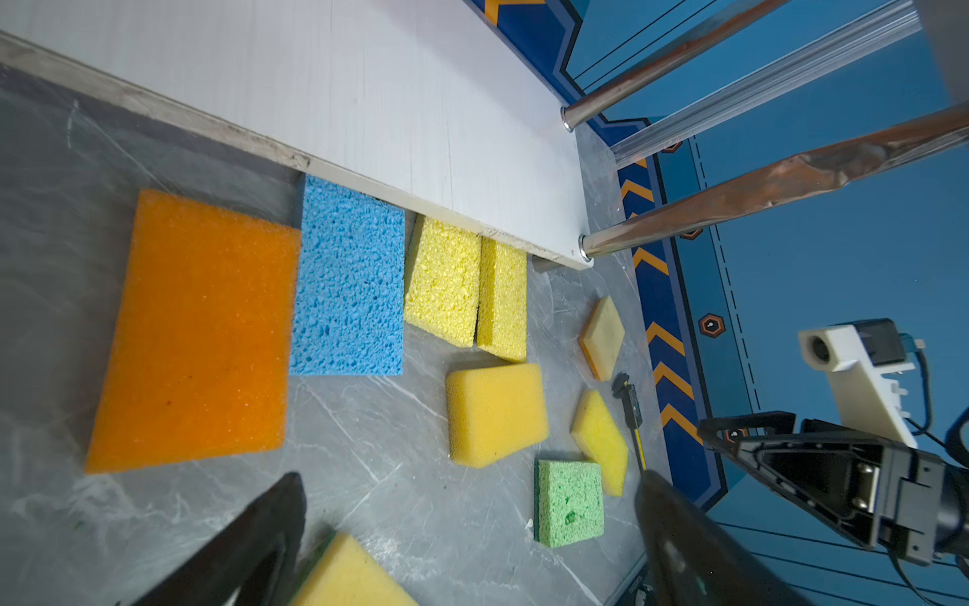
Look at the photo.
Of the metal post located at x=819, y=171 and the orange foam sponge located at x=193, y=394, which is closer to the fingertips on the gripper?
the orange foam sponge
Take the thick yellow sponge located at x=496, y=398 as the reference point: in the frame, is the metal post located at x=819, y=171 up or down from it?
up
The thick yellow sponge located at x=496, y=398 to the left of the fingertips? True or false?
false
